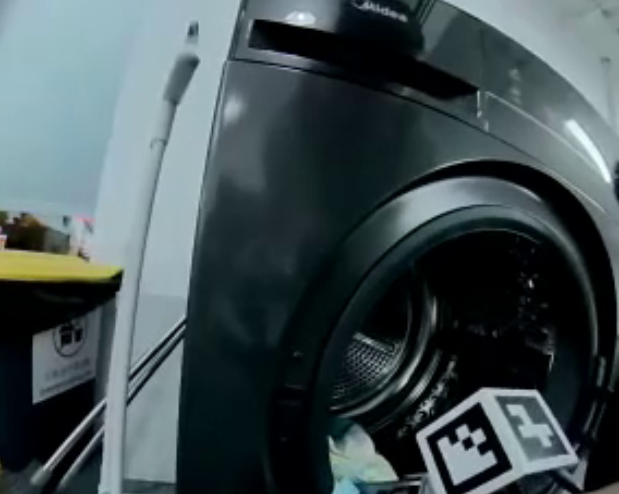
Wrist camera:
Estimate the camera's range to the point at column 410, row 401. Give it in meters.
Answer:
The depth is 0.715 meters.
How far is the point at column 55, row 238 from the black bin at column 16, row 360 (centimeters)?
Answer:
Looks like 91.0 centimeters.
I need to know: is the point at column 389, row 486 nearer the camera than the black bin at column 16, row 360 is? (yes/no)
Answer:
yes
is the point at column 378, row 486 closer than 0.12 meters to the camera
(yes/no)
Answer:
no
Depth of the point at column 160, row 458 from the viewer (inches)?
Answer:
26.1 inches from the camera.
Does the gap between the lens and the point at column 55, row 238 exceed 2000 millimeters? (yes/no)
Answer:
no
